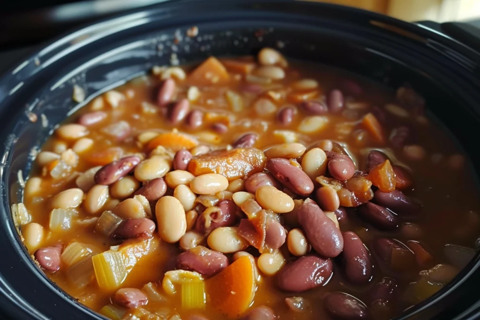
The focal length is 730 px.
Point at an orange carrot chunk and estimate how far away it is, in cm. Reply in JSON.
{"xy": [209, 73], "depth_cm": 31.5}
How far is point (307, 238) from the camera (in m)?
0.23
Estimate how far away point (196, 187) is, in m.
0.25
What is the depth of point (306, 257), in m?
0.23
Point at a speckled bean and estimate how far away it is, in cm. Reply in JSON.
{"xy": [304, 274], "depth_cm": 22.7}
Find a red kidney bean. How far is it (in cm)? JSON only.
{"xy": [320, 230], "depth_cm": 23.2}
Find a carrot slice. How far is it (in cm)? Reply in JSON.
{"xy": [172, 141], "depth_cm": 27.7}
